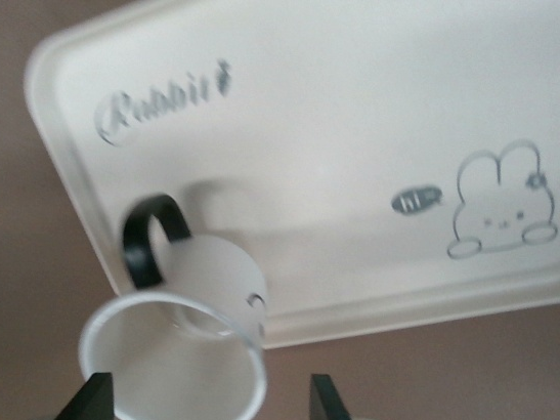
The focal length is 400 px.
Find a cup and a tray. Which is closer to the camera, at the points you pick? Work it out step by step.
Cup: pixel (178, 340), depth: about 26.3 cm
Tray: pixel (370, 143), depth: about 22.0 cm
Compare the depths: 22.0 < 26.3
Closer: tray
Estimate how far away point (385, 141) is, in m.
0.218
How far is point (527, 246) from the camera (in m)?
0.232
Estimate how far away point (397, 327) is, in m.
0.260
